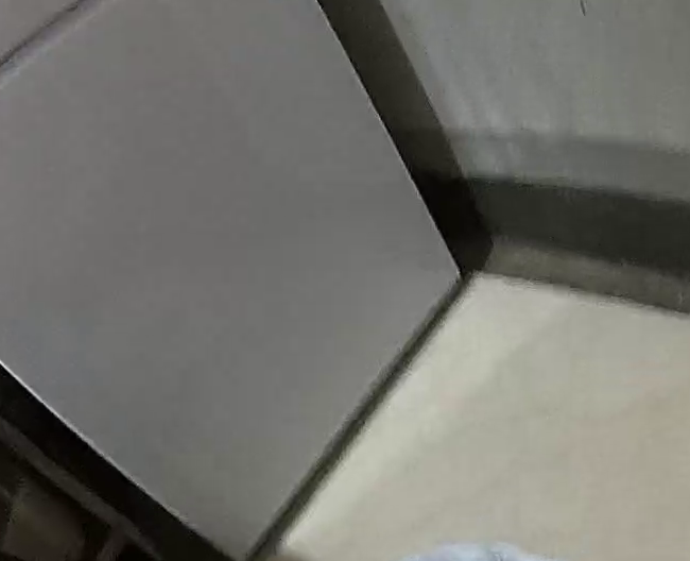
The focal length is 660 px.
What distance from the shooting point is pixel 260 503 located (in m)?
0.75

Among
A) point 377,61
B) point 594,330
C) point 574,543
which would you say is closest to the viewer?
point 574,543

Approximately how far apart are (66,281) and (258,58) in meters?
0.30

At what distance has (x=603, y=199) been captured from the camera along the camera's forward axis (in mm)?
772

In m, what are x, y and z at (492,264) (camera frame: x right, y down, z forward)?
(0.214, -0.027, 0.950)

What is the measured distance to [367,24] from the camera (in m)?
0.82

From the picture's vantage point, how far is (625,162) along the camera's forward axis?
27.97 inches

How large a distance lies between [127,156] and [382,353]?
0.42 m

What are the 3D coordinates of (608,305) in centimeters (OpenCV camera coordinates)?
(33.3, 2.4, 78.8)

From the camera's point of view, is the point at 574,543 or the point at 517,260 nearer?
the point at 574,543

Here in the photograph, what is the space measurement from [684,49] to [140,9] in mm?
517

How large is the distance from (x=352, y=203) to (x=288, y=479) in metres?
0.34

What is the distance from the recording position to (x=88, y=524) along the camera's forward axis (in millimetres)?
790

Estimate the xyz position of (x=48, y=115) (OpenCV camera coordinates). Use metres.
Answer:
(-0.270, -0.161, 0.540)

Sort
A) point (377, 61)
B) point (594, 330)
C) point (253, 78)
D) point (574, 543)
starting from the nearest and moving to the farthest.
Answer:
point (574, 543) → point (253, 78) → point (594, 330) → point (377, 61)

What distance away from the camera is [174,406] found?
0.67 m

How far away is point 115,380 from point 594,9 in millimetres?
598

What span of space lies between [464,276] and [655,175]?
346 mm

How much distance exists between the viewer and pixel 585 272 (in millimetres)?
848

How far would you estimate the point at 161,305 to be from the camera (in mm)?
644

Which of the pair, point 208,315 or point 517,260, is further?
point 517,260

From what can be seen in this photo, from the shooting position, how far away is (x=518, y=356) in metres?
0.79
